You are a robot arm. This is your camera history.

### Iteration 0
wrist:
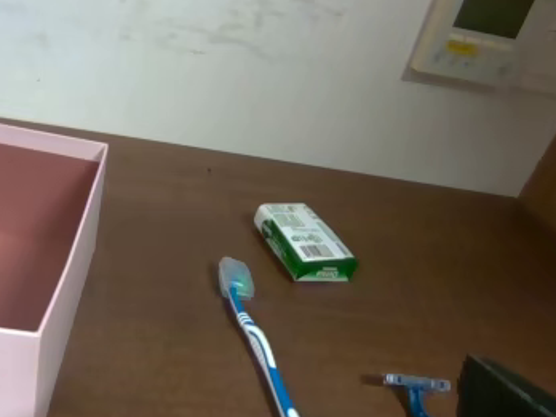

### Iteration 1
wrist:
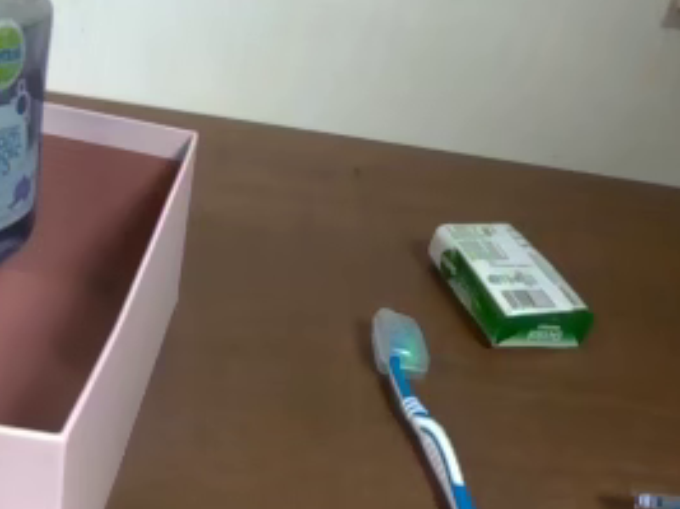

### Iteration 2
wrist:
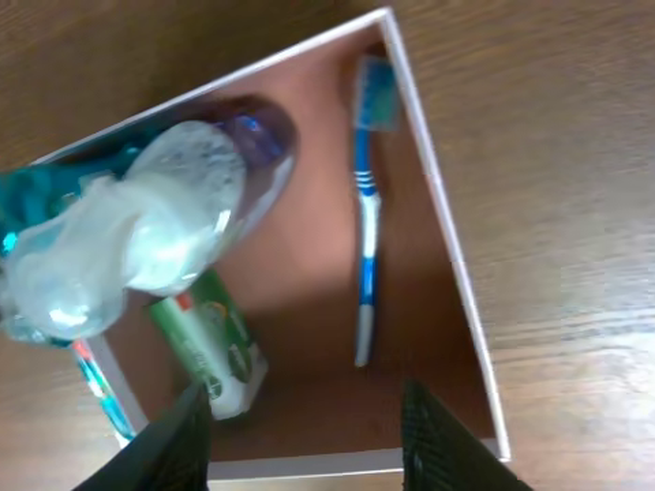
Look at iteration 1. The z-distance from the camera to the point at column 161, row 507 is 303 millimetres.
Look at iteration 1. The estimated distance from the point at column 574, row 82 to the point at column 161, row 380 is 420 millimetres.
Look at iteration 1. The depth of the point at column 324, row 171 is 572 millimetres.
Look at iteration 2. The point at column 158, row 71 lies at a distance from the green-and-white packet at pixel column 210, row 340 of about 166 millimetres.
